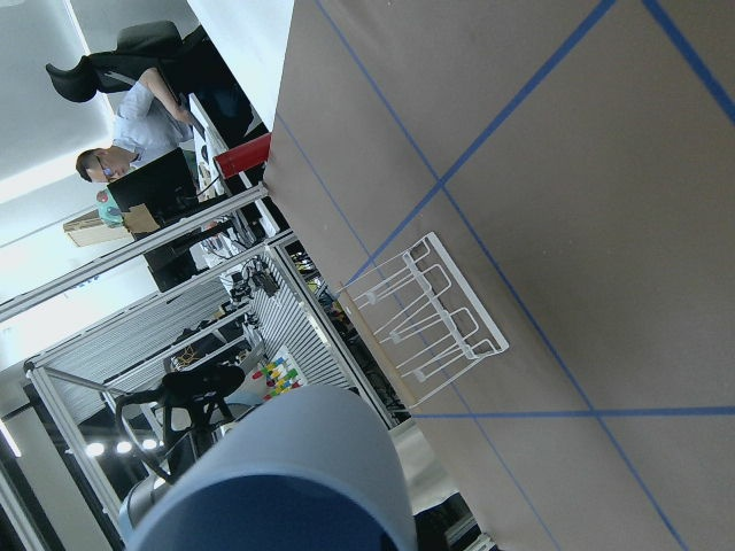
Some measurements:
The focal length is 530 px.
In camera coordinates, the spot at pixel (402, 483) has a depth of 16.4 cm.
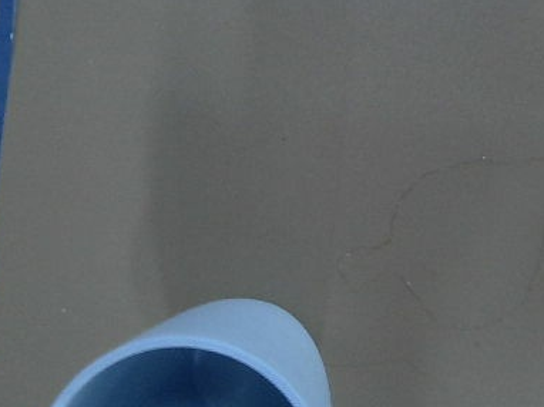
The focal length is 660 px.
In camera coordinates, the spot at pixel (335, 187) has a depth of 27.1 cm.
